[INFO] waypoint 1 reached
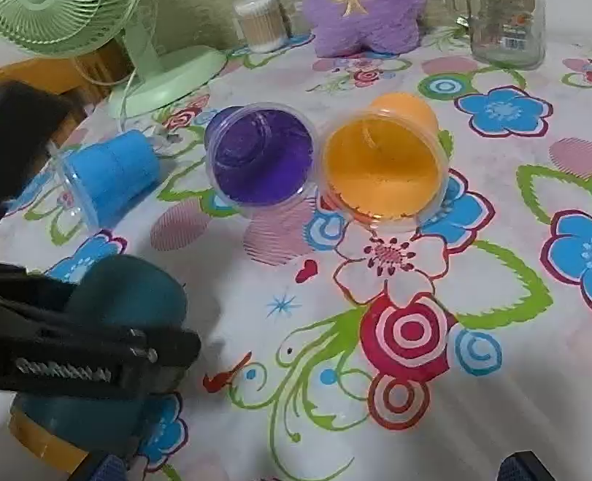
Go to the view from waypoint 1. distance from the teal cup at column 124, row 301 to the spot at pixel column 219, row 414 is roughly 7 cm
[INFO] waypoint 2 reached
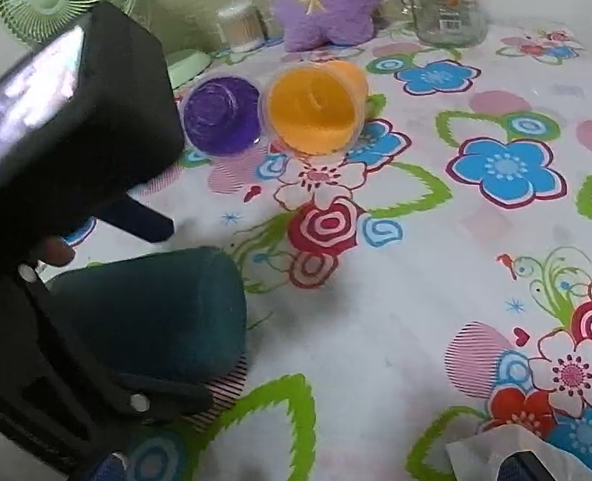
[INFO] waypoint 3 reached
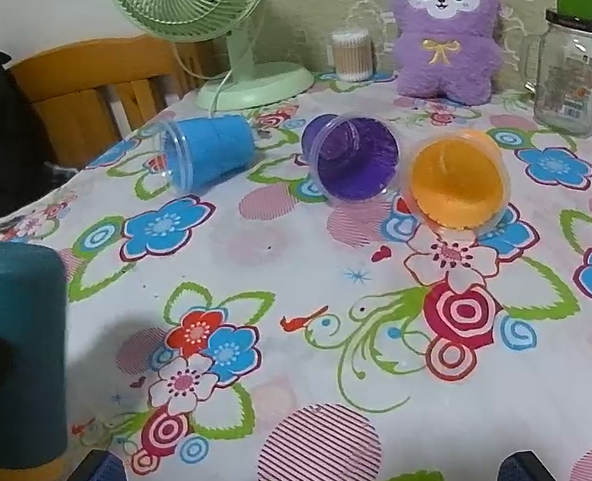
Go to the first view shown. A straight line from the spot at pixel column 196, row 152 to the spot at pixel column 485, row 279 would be 29 cm long.
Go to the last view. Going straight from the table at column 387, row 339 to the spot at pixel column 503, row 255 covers 11 cm.
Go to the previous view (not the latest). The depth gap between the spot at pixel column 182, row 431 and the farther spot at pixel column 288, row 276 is 6 cm.
